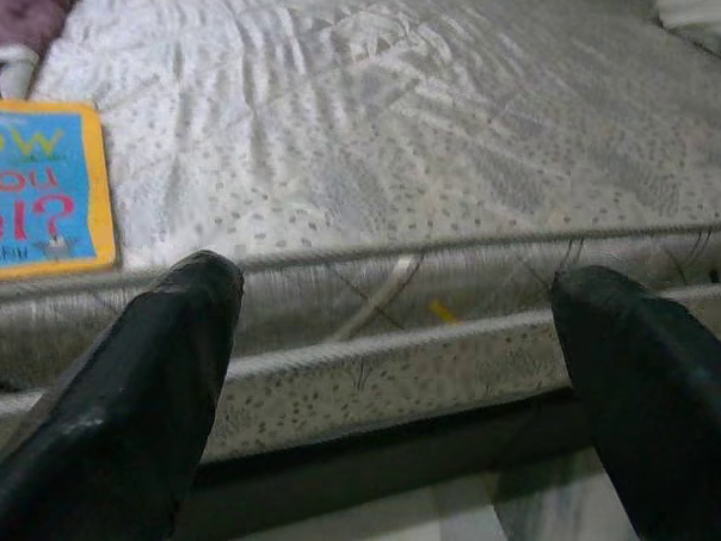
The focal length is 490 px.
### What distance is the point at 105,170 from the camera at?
Maybe 0.359 m.

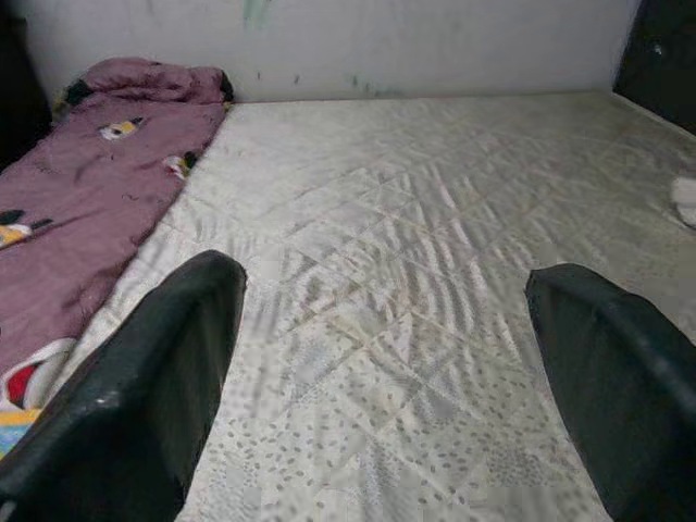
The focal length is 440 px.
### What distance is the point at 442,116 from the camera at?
Maybe 1.309 m.

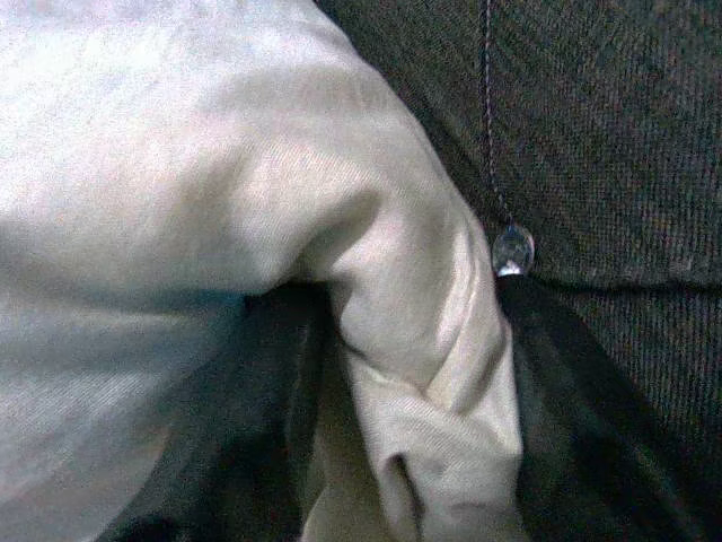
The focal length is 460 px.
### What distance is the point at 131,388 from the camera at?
Maybe 0.073 m.

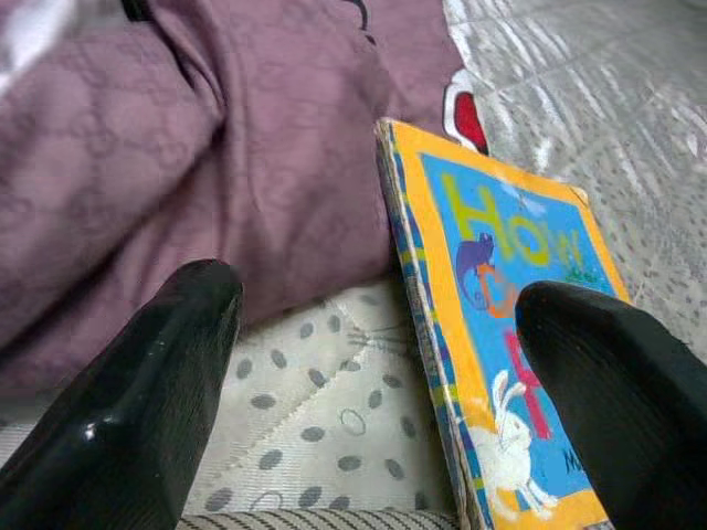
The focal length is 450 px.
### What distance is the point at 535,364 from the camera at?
Maybe 0.097 m.

